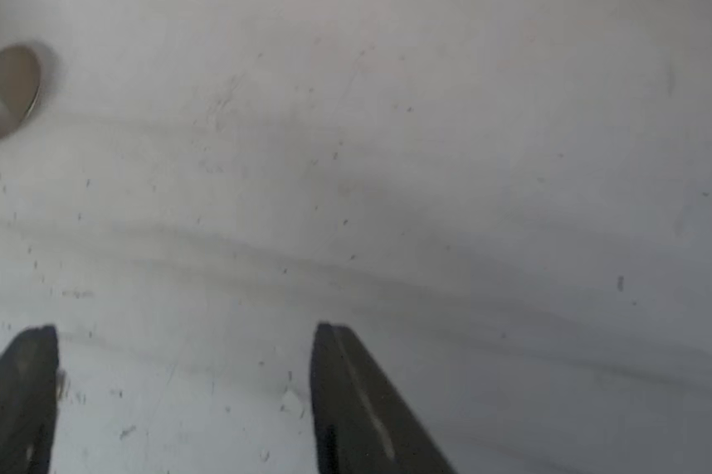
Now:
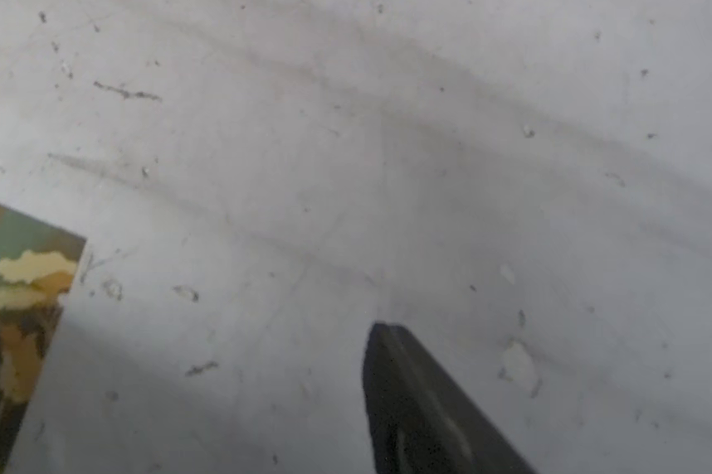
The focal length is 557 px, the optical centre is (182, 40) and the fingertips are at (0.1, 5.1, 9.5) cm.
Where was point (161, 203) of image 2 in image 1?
[99, 348]
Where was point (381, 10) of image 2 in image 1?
[199, 220]
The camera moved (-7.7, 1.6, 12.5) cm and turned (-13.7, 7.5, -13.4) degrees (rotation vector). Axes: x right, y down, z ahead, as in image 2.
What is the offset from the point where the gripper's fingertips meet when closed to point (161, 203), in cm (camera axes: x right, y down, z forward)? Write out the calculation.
In image 1: (99, 348)
Lens distortion: small
With the camera's turn undone = (99, 348) rotated by (13.7, -7.5, 13.4) degrees = (-17, 167)
Parallax in x = -17 - 161 = -178 px
Pixels from centre = -17 - 182 = -199 px
Depth = (focal length × move right - pixels from centre × move ahead) / parallax = (557 × (-7.7) - (-199) × 12.5) / (-178) = (-4288.9 - (-2487.5)) / (-178) = -1801.4 / (-178) = 10.1 cm
Right of the camera ≈ -0.4 cm
Down from the camera ≈ 2.8 cm
Offset = (right, down, depth) - fingertips = (-0.4, 2.8, 10.1) - (0.1, 5.1, 9.5) = (-0.5, -2.3, 0.6) cm
Would the fingertips close on that exact spot? no
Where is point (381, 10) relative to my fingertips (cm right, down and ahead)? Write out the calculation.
In image 1: (199, 220)
Lens distortion: small
With the camera's turn undone = (199, 220) rotated by (13.7, -7.5, 13.4) degrees = (102, 74)
Parallax in x = 102 - 381 = -279 px
Pixels from centre = 102 - 182 = -80 px
Depth = (focal length × move right - pixels from centre × move ahead) / parallax = (557 × (-7.7) - (-80) × 12.5) / (-279) = (-4288.9 - (-1000)) / (-279) = -3288.9 / (-279) = 11.8 cm
Right of the camera = (x - centre x) × depth / focal length = (381 - 182) × 11.8 / 557 = 4.2 cm
Down from the camera = (y - centre y) × depth / focal length = (10 - 40) × 11.8 / 557 = -0.6 cm
Offset = (right, down, depth) - fingertips = (4.2, -0.6, 11.8) - (0.1, 5.1, 9.5) = (4.1, -5.7, 2.3) cm
Would the fingertips close on that exact spot? no
